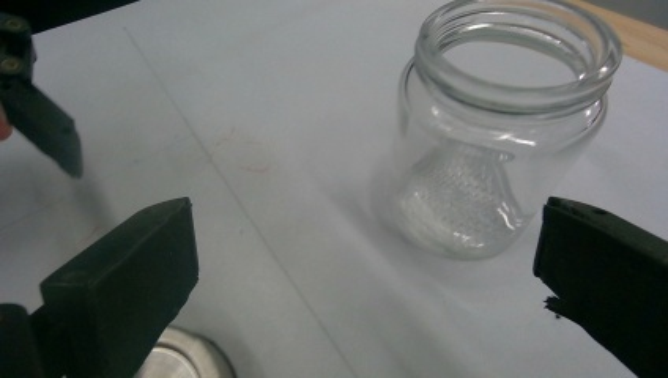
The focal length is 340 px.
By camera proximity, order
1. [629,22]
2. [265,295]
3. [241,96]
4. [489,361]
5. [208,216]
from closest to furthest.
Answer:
[489,361]
[265,295]
[208,216]
[241,96]
[629,22]

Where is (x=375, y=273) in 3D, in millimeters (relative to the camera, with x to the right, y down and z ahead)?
(22, 43, 175)

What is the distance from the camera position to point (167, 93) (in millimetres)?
276

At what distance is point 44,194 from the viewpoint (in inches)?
8.74

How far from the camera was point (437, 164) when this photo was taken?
214 mm

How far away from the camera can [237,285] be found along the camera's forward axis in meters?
0.176

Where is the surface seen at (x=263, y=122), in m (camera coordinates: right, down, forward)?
(-0.050, -0.048, 0.249)

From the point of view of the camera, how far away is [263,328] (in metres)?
0.162

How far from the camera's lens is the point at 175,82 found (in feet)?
0.931

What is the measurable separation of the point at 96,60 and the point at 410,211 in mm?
312

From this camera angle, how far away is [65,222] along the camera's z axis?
0.208 m

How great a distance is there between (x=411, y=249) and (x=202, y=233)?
0.387ft

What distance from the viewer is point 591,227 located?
7.2cm

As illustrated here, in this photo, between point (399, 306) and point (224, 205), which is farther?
point (224, 205)

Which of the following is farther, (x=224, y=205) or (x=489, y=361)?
(x=224, y=205)

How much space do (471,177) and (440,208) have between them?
0.101 feet

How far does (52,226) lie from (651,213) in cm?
34.2
